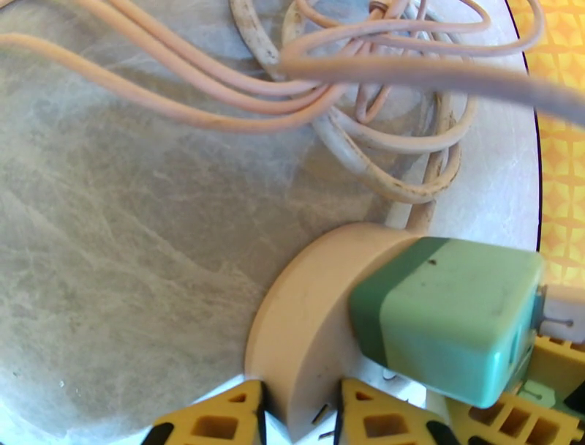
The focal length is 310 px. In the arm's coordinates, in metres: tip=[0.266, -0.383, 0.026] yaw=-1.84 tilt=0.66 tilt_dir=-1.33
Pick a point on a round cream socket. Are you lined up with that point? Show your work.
Round cream socket: at (306, 322)
Where the gripper would land if it went straight down: (302, 386)
Error right in the image ≈ -0.001 m
Error up in the image ≈ 0.025 m
Image right, in the arm's axes = (cos(yaw), sin(yaw)) = (cos(-1.84), sin(-1.84)) = (-0.266, -0.964)
Image up, in the arm's axes = (-sin(yaw), cos(yaw)) = (0.964, -0.266)
Move = error right × image right + error up × image up = -0.001 × (-0.266, -0.964) + 0.025 × (0.964, -0.266) = (0.024, -0.006) m
Target = tip + move = (0.266, -0.383) + (0.024, -0.006) = (0.290, -0.389) m
Distance to move = √(0.024² + (-0.006)²) = 0.025 m
Lined up (within 0.02 m)? 0.025 ≥ 0.02, so no
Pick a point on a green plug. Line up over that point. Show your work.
Green plug: at (446, 322)
Where the gripper would land if it went straight down: (302, 386)
Error right in the image ≈ 0.011 m
Error up in the image ≈ 0.035 m
Image right, in the arm's axes = (cos(yaw), sin(yaw)) = (cos(-1.84), sin(-1.84)) = (-0.266, -0.964)
Image up, in the arm's axes = (-sin(yaw), cos(yaw)) = (0.964, -0.266)
Move = error right × image right + error up × image up = 0.011 × (-0.266, -0.964) + 0.035 × (0.964, -0.266) = (0.031, -0.020) m
Target = tip + move = (0.266, -0.383) + (0.031, -0.020) = (0.297, -0.403) m
Distance to move = √(0.031² + (-0.020)²) = 0.037 m
Lined up already (within 0.02 m)? 0.037 ≥ 0.02, so no
